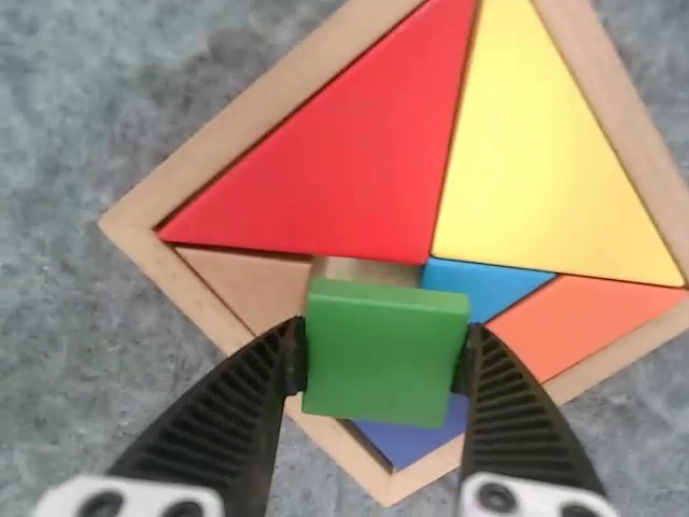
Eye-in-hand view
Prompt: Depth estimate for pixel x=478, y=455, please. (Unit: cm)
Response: About 8.4 centimeters.

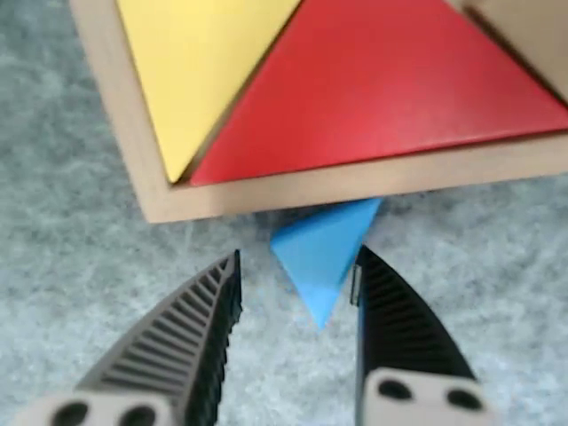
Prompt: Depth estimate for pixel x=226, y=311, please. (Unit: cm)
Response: About 10.7 centimeters.

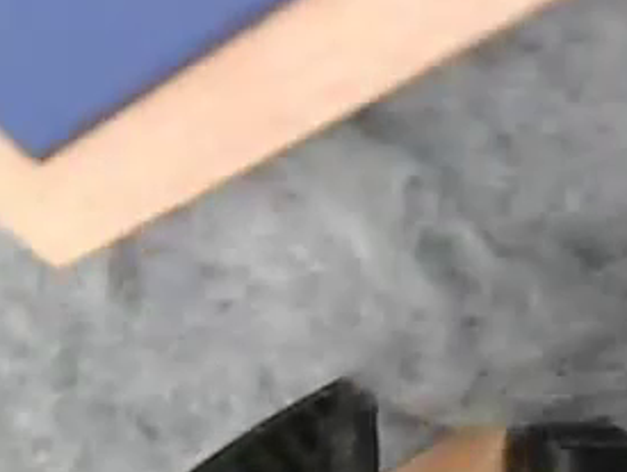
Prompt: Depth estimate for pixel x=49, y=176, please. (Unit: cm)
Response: About 10.4 centimeters.

